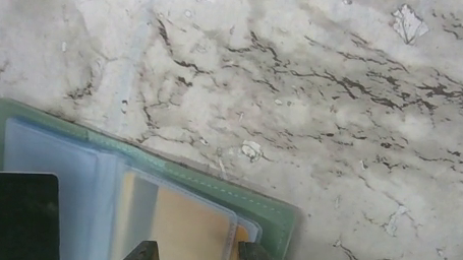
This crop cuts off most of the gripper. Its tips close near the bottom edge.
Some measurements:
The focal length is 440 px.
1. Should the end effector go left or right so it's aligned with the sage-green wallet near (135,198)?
Left, judging by the image.
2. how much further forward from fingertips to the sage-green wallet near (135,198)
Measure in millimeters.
39 millimeters.
